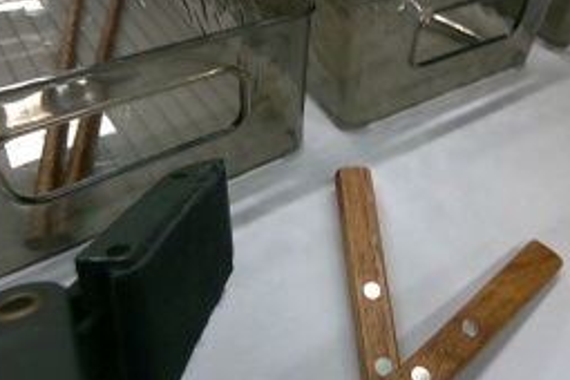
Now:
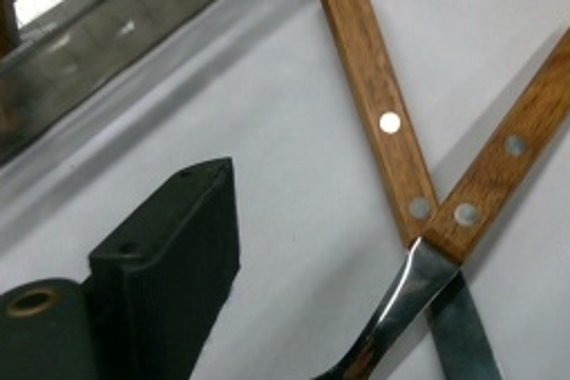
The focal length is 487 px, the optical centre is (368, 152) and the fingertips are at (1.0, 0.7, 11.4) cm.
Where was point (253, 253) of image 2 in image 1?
out of view
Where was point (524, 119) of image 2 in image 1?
[480, 308]
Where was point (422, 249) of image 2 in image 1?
out of view
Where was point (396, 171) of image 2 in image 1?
[370, 331]
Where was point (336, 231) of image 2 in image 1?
[308, 375]
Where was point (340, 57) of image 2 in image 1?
[342, 230]
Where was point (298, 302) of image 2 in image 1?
out of view
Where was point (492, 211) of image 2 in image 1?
[444, 378]
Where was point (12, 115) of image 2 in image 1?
[71, 220]
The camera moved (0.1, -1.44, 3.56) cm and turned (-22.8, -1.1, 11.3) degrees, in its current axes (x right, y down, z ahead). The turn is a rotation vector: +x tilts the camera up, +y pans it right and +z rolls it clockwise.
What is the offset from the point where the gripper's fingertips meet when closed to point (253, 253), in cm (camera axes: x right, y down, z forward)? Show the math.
In image 1: out of view, so can't triangulate
Depth by eye: about 14.2 cm
Right of the camera = (x - centre x) * depth / focal length = (253 - 368) * 14.2 / 487 = -3.4 cm
Down from the camera = (y - centre y) * depth / focal length = (253 - 152) * 14.2 / 487 = 2.9 cm
Offset = (right, down, depth) - fingertips = (-3.4, 2.9, 14.2) - (1.0, 0.7, 11.4) = (-4.4, 2.2, 2.8) cm
Between the fingers? no
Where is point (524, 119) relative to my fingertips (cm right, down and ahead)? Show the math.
In image 1: (480, 308)
Lens distortion: small
Without the rotation = (480, 308) rotated by (22.8, 1.1, -11.3) degrees = (494, 86)
Disparity in y = 86 - 119 = -33 px
Pixels from centre = 86 - 152 = -66 px
Depth = (focal length * move down - pixels from centre * move ahead) / disparity = (487 * (-1.44) - (-66) * 3.56) / (-33) = (-701.28 - (-234.96)) / (-33) = -466.32 / (-33) = 14.1 cm
Right of the camera = (x - centre x) * depth / focal length = (524 - 368) * 14.1 / 487 = 4.5 cm
Down from the camera = (y - centre y) * depth / focal length = (119 - 152) * 14.1 / 487 = -1.0 cm
Offset = (right, down, depth) - fingertips = (4.5, -1.0, 14.1) - (1.0, 0.7, 11.4) = (3.5, -1.7, 2.7) cm
Between the fingers? no
